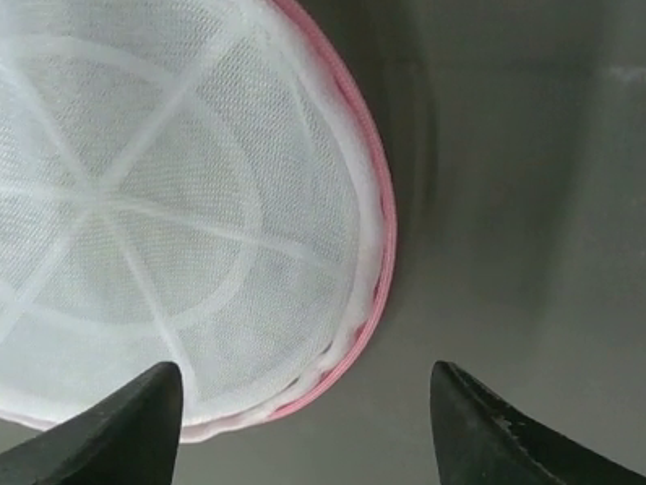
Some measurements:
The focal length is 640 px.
the spot at (x=560, y=443) range from camera - 9.3 centimetres
farther item, the spot at (x=250, y=115) vs the spot at (x=49, y=281) - the spot at (x=49, y=281)
distance from camera to the spot at (x=564, y=333) - 16.3 centimetres
viewer distance to the spot at (x=577, y=291) - 15.7 centimetres
farther from lens, the spot at (x=526, y=401) or the spot at (x=593, y=192) - the spot at (x=526, y=401)
estimated 3D distance, the spot at (x=526, y=401) to the spot at (x=564, y=333) - 2.5 centimetres
3D dist the spot at (x=560, y=443) to the spot at (x=49, y=281) - 13.7 centimetres
